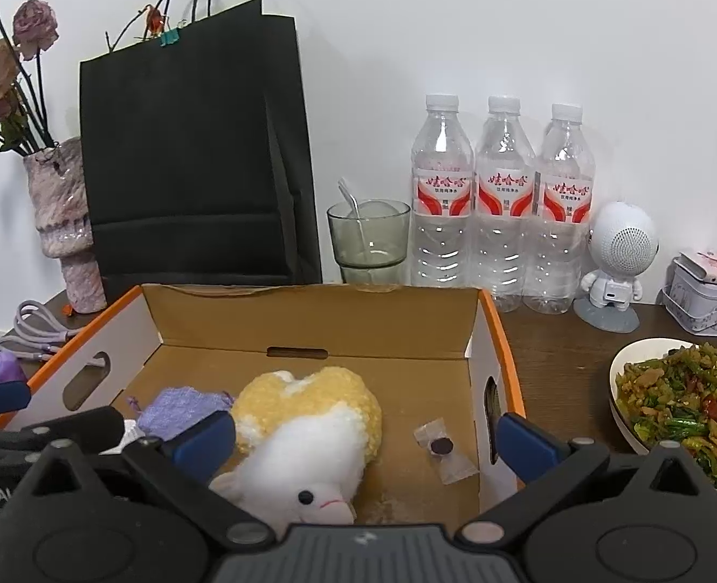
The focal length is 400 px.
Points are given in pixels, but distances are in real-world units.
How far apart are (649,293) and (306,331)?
43.5cm

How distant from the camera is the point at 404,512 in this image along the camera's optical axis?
0.214 metres

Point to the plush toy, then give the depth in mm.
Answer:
[307,433], 186 mm

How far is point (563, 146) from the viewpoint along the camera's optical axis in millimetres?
344

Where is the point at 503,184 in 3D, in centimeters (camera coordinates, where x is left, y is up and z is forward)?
(-13.8, 10.5, 36.0)

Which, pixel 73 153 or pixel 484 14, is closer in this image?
pixel 484 14

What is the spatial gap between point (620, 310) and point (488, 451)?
0.284 m

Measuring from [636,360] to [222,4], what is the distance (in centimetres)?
57.9

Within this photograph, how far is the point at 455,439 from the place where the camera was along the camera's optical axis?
0.866ft

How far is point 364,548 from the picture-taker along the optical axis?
0.165 feet

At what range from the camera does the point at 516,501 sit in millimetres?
61

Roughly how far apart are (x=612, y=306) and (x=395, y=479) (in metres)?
0.327

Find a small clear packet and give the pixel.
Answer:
[444, 451]

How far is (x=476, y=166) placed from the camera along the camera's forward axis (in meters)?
0.371

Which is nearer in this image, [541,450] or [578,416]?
[541,450]

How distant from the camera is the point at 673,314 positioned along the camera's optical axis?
15.25 inches

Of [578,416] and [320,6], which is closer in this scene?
[578,416]

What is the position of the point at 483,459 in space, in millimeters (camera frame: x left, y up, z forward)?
(-80, -106, 231)

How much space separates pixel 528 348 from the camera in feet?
1.183
